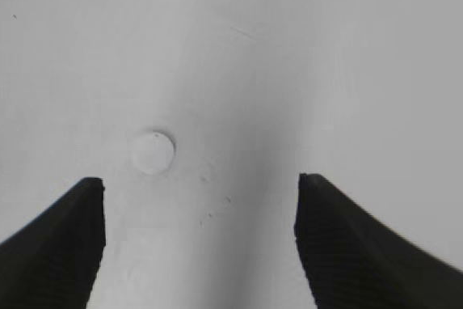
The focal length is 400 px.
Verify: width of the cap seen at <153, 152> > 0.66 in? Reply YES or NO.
YES

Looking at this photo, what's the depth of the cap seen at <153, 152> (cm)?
36.1 cm

